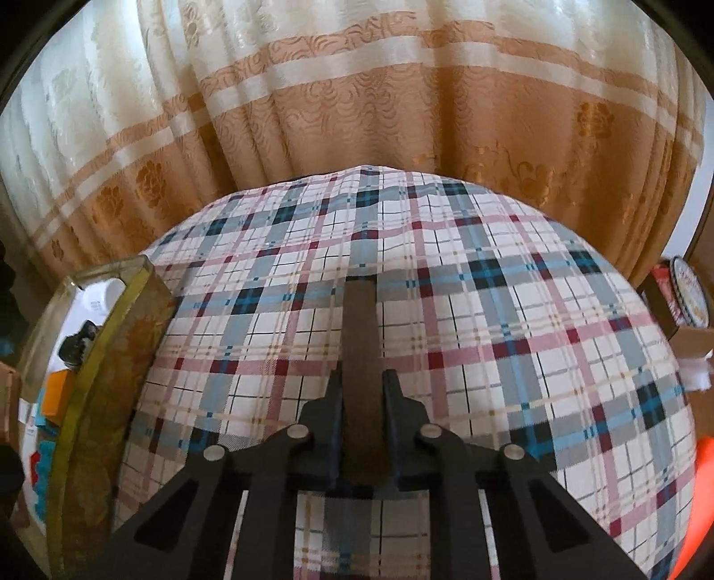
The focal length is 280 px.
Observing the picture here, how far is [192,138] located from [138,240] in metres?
0.333

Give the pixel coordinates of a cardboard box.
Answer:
(683, 312)

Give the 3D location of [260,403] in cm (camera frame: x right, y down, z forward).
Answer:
(-5.3, 5.1, 13.2)

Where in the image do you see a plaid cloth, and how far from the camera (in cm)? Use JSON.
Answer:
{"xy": [491, 312], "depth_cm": 14.2}

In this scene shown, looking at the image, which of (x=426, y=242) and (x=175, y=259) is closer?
(x=426, y=242)

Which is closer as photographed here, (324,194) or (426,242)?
(426,242)

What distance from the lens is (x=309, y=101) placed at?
0.253m

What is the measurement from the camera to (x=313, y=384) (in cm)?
13.6

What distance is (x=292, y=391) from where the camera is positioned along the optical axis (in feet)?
0.442

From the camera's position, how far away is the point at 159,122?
0.296 metres

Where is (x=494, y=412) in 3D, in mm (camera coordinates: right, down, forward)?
(61, 48, 108)

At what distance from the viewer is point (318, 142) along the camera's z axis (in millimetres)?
295

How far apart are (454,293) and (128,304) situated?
218 millimetres

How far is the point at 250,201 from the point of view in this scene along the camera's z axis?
27.5 cm

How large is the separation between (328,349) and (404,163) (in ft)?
0.816

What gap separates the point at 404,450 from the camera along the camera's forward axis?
0.236ft

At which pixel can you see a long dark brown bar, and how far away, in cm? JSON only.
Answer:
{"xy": [360, 339], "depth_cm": 12.4}

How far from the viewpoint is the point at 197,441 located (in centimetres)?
12.0

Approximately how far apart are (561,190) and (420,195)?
365mm

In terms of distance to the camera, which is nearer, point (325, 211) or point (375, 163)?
point (325, 211)
